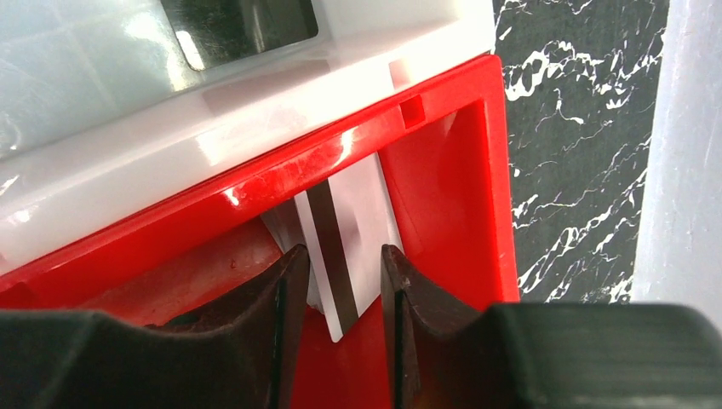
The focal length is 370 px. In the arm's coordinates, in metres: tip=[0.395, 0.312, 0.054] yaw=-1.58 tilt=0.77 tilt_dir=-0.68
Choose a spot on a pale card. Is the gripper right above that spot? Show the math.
Pale card: pixel (345, 248)
Where the gripper would land: (326, 240)
Error right in the image: about 0.010 m
Error up in the image: about -0.007 m
Image right, in the arm's axes = (cos(yaw), sin(yaw)) = (cos(-1.58), sin(-1.58)) = (-0.009, -1.000)
Image up, in the arm's axes = (-sin(yaw), cos(yaw)) = (1.000, -0.009)
Move = error right * image right + error up * image up = 0.010 * (-0.009, -1.000) + (-0.007) * (1.000, -0.009) = (-0.007, -0.010) m
New position = tip + move = (0.395, 0.312) + (-0.007, -0.010) = (0.388, 0.302) m
Distance to move = sqrt((-0.007)^2 + (-0.010)^2) = 0.012 m
Lined up (within 0.02 m)? 0.012 < 0.02, so yes
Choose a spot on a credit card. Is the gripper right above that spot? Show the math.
Credit card: pixel (363, 225)
Where the gripper would land: (326, 240)
Error right in the image: about 0.022 m
Error up in the image: about 0.001 m
Image right, in the arm's axes = (cos(yaw), sin(yaw)) = (cos(-1.58), sin(-1.58)) = (-0.009, -1.000)
Image up, in the arm's axes = (-sin(yaw), cos(yaw)) = (1.000, -0.009)
Move = error right * image right + error up * image up = 0.022 * (-0.009, -1.000) + 0.001 * (1.000, -0.009) = (0.001, -0.022) m
New position = tip + move = (0.395, 0.312) + (0.001, -0.022) = (0.396, 0.290) m
Distance to move = sqrt(0.001^2 + (-0.022)^2) = 0.022 m
Lined up (within 0.02 m)? 0.022 >= 0.02, so no
